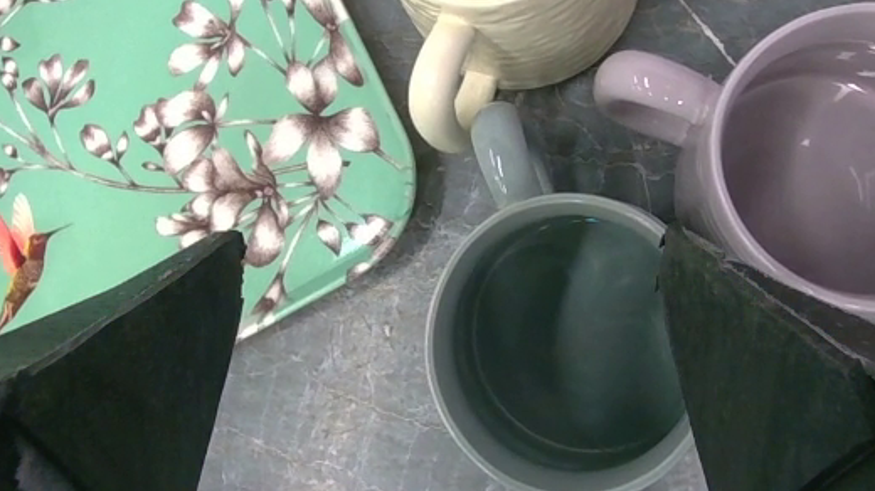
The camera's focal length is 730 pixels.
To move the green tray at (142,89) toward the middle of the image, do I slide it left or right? right
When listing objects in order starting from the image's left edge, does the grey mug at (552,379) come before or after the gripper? after
